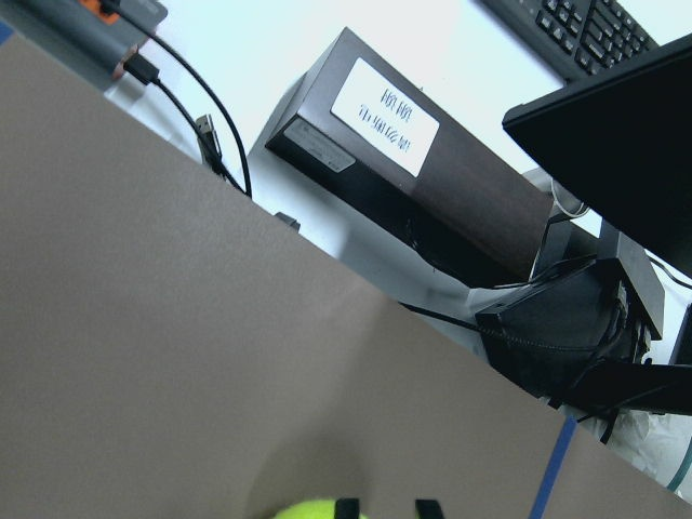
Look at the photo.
What's the depth to point (412, 426)? Reply in plain English.

Point (412, 426) appears at a camera distance of 30.4 cm.

What's the depth to point (115, 255)? Reply in plain English.

Point (115, 255) appears at a camera distance of 24.1 cm.

What's the depth to point (224, 330)? Reply in plain English.

Point (224, 330) appears at a camera distance of 26.0 cm.

What's the depth to point (250, 247)? Reply in plain English.

Point (250, 247) appears at a camera distance of 27.2 cm.

